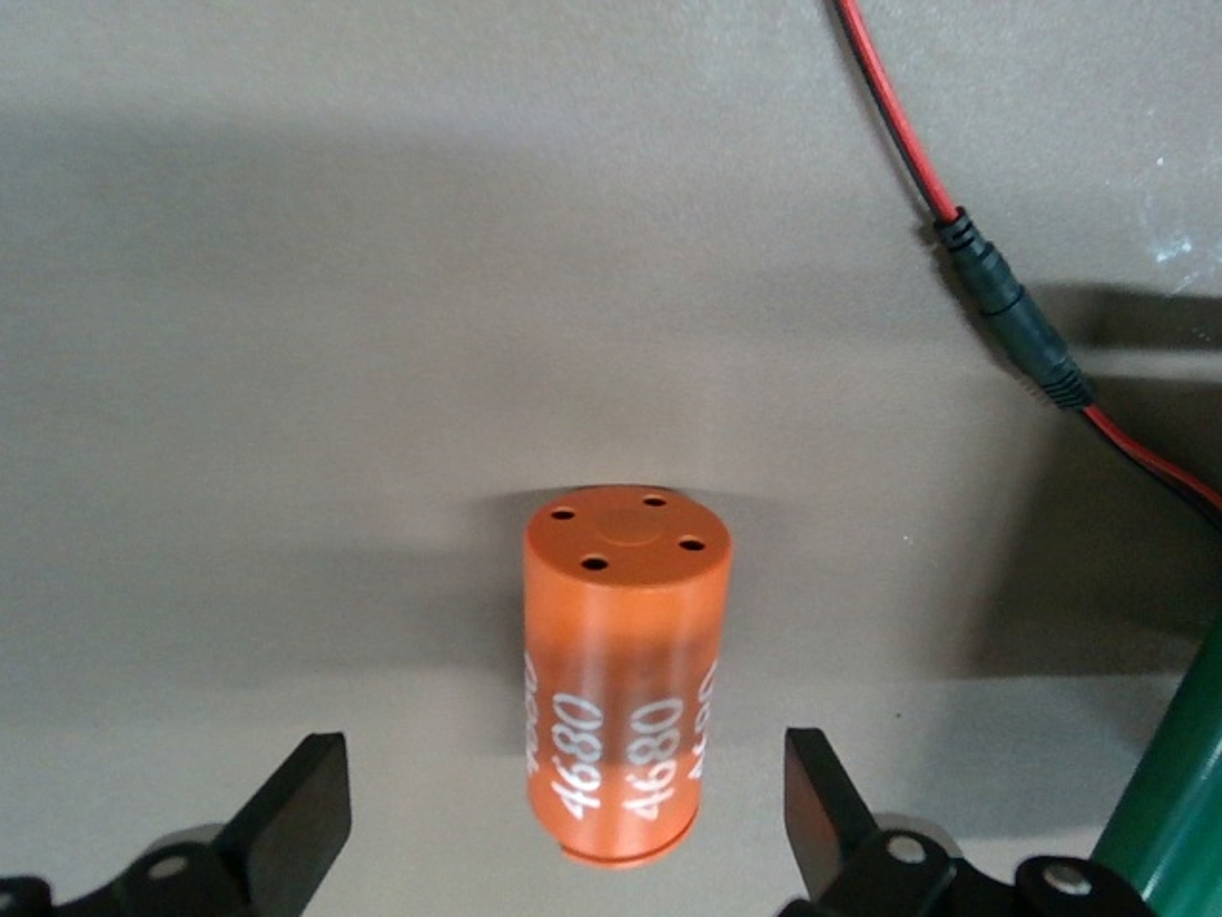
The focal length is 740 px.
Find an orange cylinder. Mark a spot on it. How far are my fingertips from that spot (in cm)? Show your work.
Where the fingertips would meet: at (570, 746), depth ≈ 16.4 cm
Orange cylinder: at (625, 562), depth ≈ 15.2 cm
Forward = object depth - fingertip depth = 15.2 - 16.4 = -1.2 cm
Right of the fingertips ≈ 1.2 cm
Down from the fingertips ≈ -4.3 cm
Straight-line distance = √(forward² + right² + down²) = √((-1.2)² + 1.2² + (-4.3)²) = 4.6 cm
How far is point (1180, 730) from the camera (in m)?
0.157
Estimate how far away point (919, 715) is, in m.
0.225
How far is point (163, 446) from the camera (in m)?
0.163
